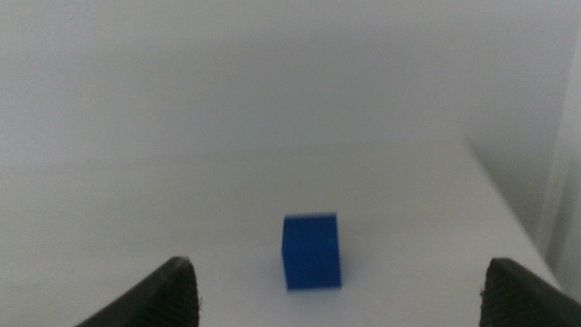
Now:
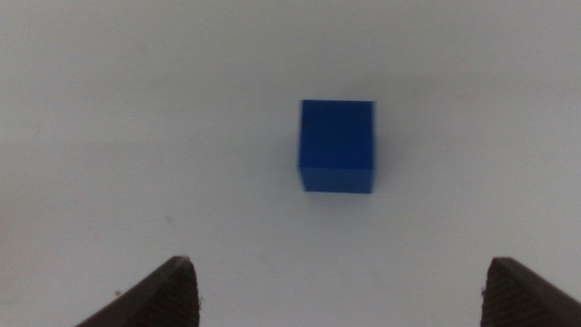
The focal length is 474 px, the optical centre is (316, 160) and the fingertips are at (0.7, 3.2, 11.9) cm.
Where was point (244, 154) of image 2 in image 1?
[237, 271]
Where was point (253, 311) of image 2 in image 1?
out of view
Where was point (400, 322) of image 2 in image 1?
out of view
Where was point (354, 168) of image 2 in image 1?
[326, 254]
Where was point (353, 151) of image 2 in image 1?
[324, 244]
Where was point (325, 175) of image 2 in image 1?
[303, 263]
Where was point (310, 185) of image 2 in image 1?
[291, 281]
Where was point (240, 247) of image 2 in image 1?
out of view
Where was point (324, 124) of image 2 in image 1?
[300, 231]
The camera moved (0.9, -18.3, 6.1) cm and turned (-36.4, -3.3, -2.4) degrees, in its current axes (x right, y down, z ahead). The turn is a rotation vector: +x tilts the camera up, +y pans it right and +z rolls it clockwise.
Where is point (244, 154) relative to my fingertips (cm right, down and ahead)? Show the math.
In image 1: (237, 271)
Lens distortion: small
Corrected for the turn = (237, 271) rotated by (36.4, 3.3, 2.4) degrees = (264, -46)
Shift in y = -46 − 154 = -200 px
Pixels from centre = -46 − 160 = -206 px
Depth = (focal length × move down − pixels from centre × move ahead) / shift = (474 × (-18.3) − (-206) × 6.1) / (-200) = (-8674.2 − (-1256.6)) / (-200) = -7417.6 / (-200) = 37.1 cm
Right of the camera = (x − centre x) × depth / focal length = (244 − 316) × 37.1 / 474 = -5.6 cm
Down from the camera = (y − centre y) × depth / focal length = (154 − 160) × 37.1 / 474 = -0.5 cm
From the fingertips = (right, down, depth) − fingertips = (-5.6, -0.5, 37.1) − (0.7, 3.2, 11.9) = (-6.3, -3.7, 25.2) cm
Would closing now pinch that exact spot? no
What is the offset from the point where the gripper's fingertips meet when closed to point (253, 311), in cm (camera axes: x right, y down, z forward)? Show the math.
In image 1: out of view, so can't triangulate
Estimated depth ≈ 32.6 cm
Right of the camera = (x − centre x) × depth / focal length = (253 − 316) × 32.6 / 474 = -4.3 cm
Down from the camera = (y − centre y) × depth / focal length = (311 − 160) × 32.6 / 474 = 10.4 cm
From the fingertips = (right, down, depth) − fingertips = (-4.3, 10.4, 32.6) − (0.7, 3.2, 11.9) = (-5.0, 7.2, 20.7) cm
Would closing now pinch that exact spot? no
